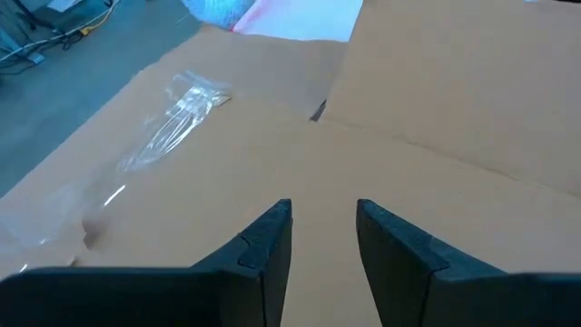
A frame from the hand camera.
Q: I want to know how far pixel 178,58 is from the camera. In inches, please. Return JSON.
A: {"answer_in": 16.3}
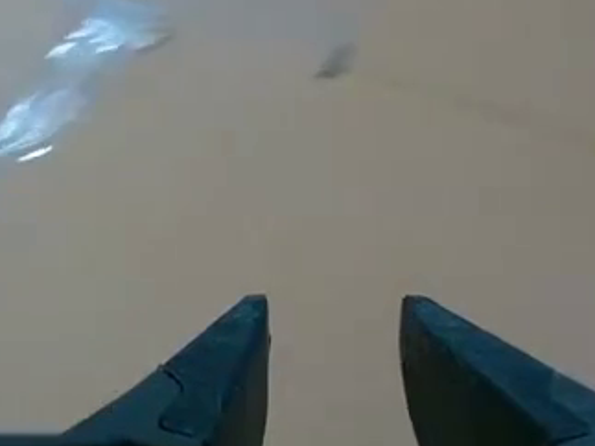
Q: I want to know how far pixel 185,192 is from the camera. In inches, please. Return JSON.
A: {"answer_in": 11.3}
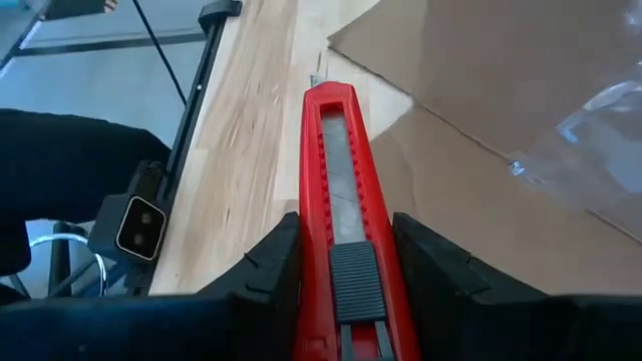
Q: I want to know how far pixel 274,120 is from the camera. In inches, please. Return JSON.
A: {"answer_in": 13.0}
